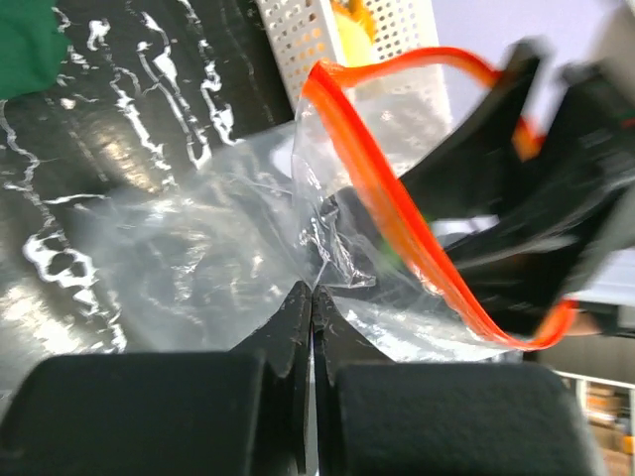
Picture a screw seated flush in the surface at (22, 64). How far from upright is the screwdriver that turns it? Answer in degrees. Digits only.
28
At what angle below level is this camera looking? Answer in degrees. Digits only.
38
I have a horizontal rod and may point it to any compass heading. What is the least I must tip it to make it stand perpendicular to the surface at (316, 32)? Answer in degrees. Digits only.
14
